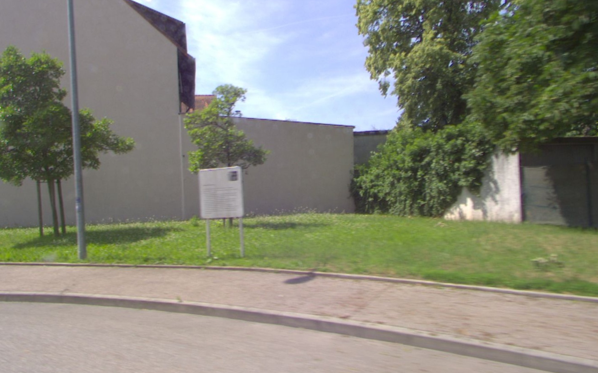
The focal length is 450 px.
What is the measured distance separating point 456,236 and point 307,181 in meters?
11.7

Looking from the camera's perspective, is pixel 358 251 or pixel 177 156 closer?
pixel 358 251

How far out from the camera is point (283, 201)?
19.8 metres

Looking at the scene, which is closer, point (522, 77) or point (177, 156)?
point (522, 77)

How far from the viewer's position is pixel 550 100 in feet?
28.7

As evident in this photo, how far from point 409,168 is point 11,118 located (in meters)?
12.5

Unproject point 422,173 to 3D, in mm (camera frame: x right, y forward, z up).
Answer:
(4310, 16017, 422)

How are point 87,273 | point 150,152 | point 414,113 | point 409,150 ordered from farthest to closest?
point 414,113 → point 150,152 → point 409,150 → point 87,273

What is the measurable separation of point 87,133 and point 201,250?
5.44 meters

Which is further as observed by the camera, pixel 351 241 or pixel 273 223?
pixel 273 223

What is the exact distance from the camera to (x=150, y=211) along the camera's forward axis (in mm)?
18059

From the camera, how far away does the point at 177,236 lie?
11.0 metres

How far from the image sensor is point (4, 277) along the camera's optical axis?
7.67 metres

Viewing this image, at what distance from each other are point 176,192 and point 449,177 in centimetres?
1057

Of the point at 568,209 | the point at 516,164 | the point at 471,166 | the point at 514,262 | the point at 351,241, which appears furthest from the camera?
the point at 471,166

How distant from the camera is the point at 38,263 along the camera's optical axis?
872cm

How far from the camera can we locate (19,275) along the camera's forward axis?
25.6 feet

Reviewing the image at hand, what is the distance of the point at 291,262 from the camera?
7.67 metres

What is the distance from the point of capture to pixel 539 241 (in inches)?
320

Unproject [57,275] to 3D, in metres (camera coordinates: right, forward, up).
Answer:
(-4.28, 7.66, -1.52)

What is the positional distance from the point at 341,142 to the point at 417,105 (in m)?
7.49

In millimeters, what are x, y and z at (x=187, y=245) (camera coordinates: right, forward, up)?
(-2458, 9712, -1253)

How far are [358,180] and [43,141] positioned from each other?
12.7m
